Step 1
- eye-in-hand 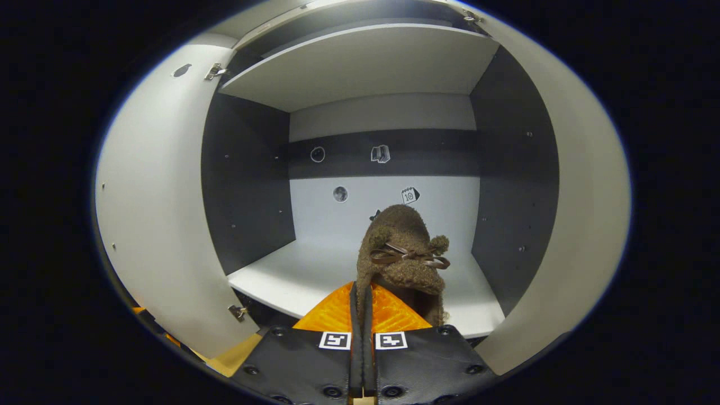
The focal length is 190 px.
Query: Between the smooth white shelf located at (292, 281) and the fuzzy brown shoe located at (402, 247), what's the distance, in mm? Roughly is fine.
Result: 265 millimetres
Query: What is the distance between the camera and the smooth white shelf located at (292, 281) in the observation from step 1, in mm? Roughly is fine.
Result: 307 millimetres
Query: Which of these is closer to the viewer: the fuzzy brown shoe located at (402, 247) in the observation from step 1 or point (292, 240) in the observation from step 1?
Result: The fuzzy brown shoe located at (402, 247) in the observation from step 1
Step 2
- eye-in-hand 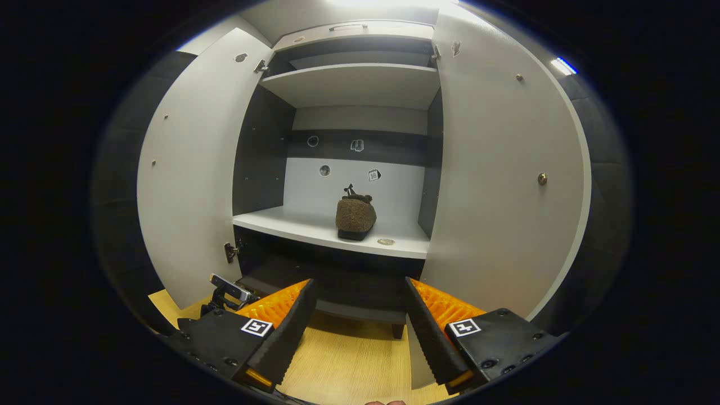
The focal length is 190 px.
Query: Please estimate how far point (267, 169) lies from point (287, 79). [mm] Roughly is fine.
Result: 336 millimetres
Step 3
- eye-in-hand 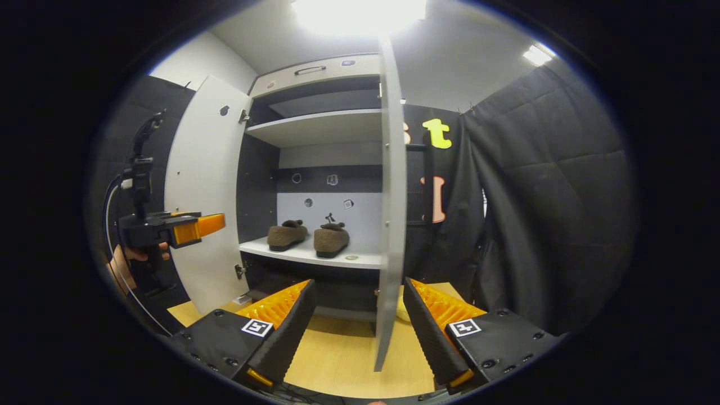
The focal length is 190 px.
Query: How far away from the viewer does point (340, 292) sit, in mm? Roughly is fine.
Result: 567 millimetres
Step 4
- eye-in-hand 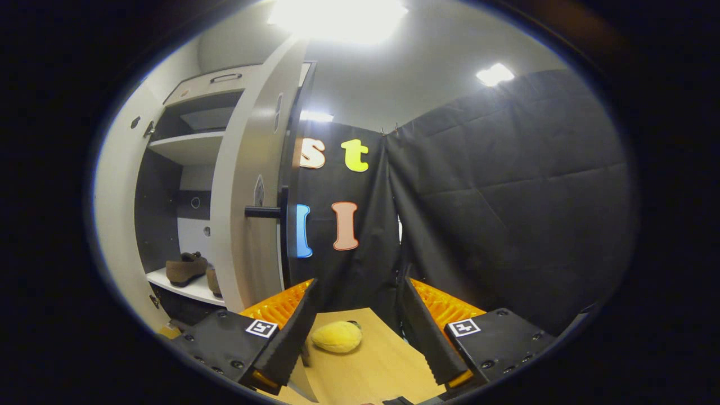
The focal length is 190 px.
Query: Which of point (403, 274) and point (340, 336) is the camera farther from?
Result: Point (403, 274)
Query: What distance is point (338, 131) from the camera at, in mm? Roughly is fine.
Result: 1157 millimetres
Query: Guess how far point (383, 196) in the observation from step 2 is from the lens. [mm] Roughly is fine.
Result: 614 millimetres
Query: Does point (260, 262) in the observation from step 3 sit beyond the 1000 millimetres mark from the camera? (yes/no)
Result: No
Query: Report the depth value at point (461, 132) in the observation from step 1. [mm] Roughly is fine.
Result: 340 millimetres
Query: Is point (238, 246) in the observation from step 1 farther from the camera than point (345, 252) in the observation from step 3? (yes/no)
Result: No
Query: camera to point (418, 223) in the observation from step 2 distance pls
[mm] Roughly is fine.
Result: 575 millimetres
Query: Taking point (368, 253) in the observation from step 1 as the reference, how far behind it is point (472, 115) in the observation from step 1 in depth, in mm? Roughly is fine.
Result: 169 millimetres
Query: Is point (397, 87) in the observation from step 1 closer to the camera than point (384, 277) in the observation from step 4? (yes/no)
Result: Yes
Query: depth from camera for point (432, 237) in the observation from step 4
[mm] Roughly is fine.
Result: 916 millimetres
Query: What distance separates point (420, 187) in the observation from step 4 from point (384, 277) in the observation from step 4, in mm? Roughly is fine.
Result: 665 millimetres
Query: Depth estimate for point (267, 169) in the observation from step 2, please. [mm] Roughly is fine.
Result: 525 millimetres
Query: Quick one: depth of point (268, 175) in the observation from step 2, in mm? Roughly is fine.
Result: 538 millimetres
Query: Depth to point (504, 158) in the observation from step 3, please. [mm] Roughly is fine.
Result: 775 millimetres
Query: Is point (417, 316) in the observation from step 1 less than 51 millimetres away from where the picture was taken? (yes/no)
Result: No
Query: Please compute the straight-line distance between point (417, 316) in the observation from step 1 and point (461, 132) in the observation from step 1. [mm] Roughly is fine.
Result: 425 millimetres
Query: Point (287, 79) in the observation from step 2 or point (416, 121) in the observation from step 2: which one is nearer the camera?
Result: Point (287, 79) in the observation from step 2
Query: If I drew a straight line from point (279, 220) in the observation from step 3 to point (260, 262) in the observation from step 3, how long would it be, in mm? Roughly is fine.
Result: 252 millimetres
